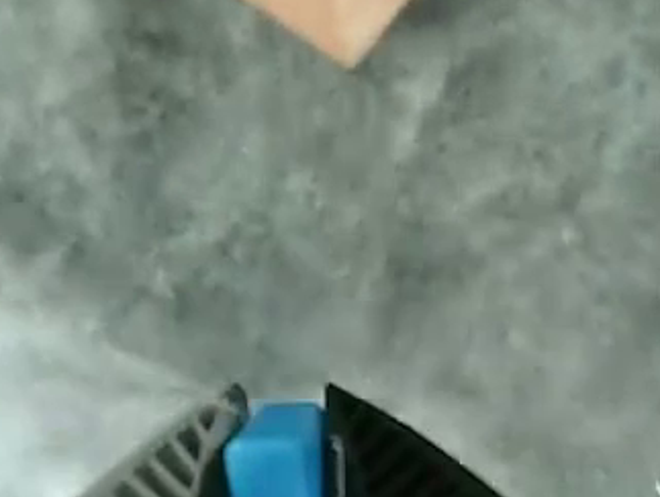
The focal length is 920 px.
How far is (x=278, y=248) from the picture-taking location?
0.12 metres

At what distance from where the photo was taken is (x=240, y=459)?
10.7 cm

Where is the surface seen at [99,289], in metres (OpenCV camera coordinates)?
(-0.030, 0.005, 0.119)

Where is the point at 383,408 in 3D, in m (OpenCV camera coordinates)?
(0.008, 0.023, 0.133)

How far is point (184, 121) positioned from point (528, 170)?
42mm

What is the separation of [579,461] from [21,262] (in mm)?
87

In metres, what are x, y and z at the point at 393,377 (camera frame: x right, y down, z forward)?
(0.009, 0.018, 0.130)

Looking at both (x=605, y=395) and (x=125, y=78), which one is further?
(x=605, y=395)

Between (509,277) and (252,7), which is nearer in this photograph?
(252,7)

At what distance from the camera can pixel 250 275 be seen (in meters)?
0.12

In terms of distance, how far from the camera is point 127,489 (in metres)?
0.10

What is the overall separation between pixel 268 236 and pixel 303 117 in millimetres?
16

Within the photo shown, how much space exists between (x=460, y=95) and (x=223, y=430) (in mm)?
49

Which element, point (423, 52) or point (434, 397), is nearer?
point (423, 52)

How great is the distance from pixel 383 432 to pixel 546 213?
0.115ft

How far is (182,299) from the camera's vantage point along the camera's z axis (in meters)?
0.12

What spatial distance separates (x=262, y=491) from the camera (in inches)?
4.26

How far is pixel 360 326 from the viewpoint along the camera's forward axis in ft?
0.41

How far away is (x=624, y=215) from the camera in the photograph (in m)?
0.12

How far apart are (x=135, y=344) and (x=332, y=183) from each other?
0.115 feet

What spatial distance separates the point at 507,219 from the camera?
118mm
